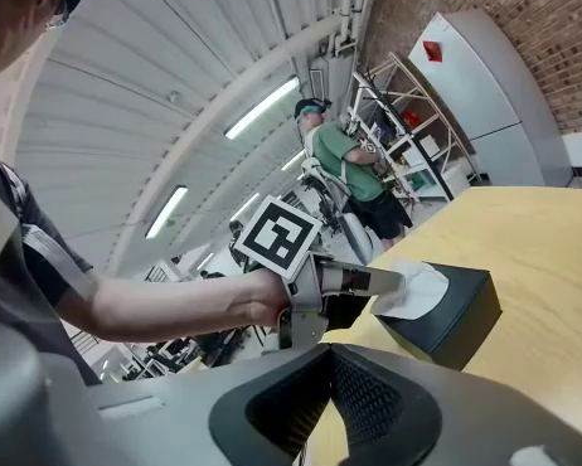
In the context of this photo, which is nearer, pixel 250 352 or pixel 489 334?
pixel 489 334

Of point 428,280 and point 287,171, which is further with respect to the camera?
point 287,171

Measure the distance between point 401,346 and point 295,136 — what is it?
5.279 m

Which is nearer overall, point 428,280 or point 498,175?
point 428,280

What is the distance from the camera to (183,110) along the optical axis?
199.3 cm

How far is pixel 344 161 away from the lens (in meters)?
1.083

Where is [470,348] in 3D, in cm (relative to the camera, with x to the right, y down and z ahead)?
(18.7, 12.3, 12.6)

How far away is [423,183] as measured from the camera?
270.4 cm

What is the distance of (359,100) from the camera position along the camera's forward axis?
2.250 metres

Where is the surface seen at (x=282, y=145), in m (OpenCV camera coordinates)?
(-0.257, -2.219, 4.740)

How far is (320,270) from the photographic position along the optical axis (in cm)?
19.0

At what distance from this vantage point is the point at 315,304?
171 millimetres

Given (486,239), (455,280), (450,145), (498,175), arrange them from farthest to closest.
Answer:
(450,145) → (498,175) → (486,239) → (455,280)

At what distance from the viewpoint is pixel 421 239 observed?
1.394 feet

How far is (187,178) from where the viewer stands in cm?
319.0

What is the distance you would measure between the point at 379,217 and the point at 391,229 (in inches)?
4.90

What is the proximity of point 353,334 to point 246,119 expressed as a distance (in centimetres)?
275.5

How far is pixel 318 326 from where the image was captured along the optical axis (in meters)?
0.183

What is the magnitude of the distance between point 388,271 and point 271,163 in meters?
5.263

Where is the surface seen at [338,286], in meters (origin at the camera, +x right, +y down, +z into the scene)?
(0.048, 0.055, 0.187)

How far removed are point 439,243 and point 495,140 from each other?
1331 millimetres

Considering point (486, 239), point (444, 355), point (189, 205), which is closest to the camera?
point (444, 355)

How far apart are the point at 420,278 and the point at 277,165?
5288mm
